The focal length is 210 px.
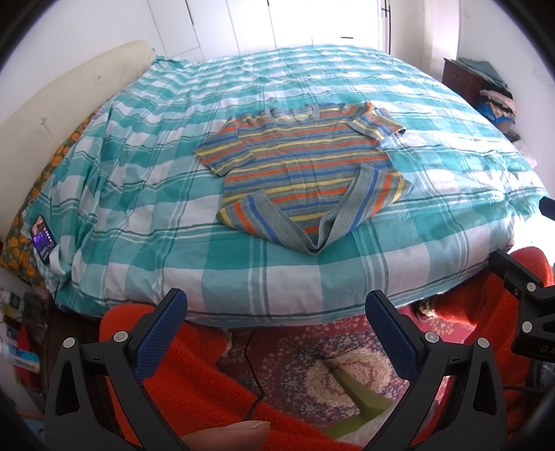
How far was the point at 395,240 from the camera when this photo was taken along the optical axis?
0.368m

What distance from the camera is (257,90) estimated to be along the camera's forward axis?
2.797ft

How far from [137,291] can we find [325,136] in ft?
2.130

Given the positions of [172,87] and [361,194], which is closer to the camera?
[361,194]

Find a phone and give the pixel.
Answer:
(43, 239)

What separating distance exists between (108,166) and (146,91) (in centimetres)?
62.5

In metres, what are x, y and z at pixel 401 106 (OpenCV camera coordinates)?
(0.513, -0.501, 0.627)

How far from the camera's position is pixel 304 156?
549 millimetres

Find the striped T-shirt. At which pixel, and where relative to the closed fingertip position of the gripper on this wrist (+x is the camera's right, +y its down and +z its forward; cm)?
[305,167], offset (8.3, -20.1, 39.1)

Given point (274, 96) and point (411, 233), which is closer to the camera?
point (411, 233)

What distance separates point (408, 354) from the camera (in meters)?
0.061

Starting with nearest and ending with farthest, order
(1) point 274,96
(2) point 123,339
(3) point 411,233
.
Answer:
(2) point 123,339, (3) point 411,233, (1) point 274,96

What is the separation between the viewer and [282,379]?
0.721m

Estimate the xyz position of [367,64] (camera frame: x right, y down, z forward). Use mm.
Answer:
(584, -1040, 922)

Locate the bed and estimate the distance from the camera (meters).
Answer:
(139, 194), 0.568 meters

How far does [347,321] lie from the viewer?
0.823 meters

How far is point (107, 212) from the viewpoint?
516mm

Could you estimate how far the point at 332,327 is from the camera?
82.3cm

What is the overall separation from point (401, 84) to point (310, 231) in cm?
98.8

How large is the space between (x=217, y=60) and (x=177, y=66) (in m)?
0.351
